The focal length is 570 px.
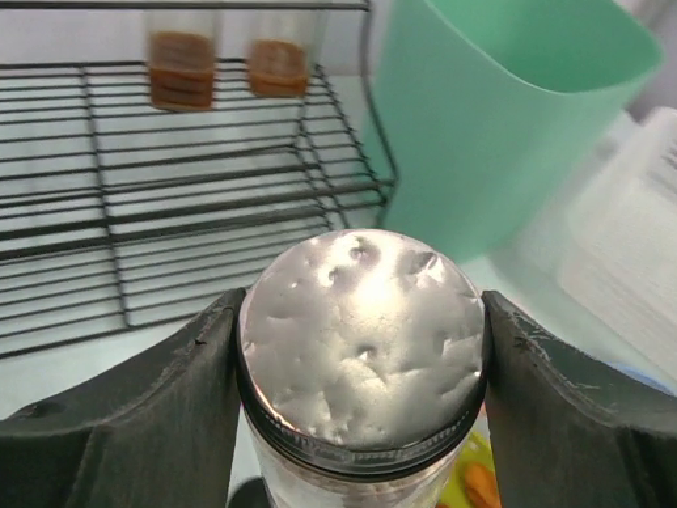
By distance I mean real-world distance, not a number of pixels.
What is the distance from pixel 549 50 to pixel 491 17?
7.1 cm

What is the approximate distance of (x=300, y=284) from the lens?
13.2 centimetres

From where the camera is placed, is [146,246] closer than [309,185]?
Yes

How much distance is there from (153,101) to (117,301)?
17.9cm

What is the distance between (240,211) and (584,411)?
54.6cm

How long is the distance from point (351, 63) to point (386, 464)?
72.4cm

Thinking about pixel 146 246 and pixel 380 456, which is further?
pixel 146 246

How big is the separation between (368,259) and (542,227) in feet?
1.971

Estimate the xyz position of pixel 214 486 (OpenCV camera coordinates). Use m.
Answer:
(-0.025, 0.047, 0.116)

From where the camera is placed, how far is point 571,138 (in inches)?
17.94

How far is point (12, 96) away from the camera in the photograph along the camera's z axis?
62.7cm

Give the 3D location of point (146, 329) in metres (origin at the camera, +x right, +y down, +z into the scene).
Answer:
(-0.167, 0.065, 0.504)

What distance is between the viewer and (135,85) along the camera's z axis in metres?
0.665

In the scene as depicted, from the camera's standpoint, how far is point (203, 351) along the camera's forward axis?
10.9 centimetres

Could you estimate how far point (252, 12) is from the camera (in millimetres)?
447

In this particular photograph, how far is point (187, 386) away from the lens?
10.1 centimetres

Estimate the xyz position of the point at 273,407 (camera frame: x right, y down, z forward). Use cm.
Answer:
(-1.3, 3.1, 11.5)

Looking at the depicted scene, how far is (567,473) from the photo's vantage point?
0.084m

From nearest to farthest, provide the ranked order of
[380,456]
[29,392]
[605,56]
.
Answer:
[380,456], [29,392], [605,56]

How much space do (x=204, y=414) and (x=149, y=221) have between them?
0.489 meters

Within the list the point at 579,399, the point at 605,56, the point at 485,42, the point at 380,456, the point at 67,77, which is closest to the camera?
the point at 579,399

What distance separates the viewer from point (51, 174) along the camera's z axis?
575 mm

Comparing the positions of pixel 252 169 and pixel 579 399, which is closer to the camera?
pixel 579 399
